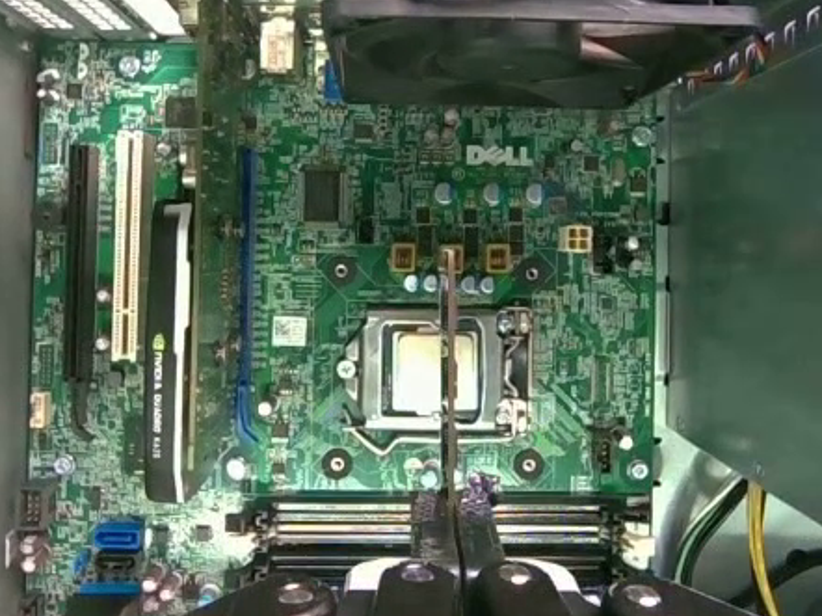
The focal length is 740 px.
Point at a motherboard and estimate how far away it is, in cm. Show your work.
Location: (244, 231)
Edge pixels: (33, 333), (652, 342)
Size in the image = sqrt((652 - 33)**2 + (342 - 333)**2) = 619 px
Actual size ~ 24.3 cm
Distance = focal length * actual size / size in the image = 740 * 24.3 / 619 = 29.1 cm
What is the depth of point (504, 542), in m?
0.286
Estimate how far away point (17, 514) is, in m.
0.273
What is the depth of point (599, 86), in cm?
22.6
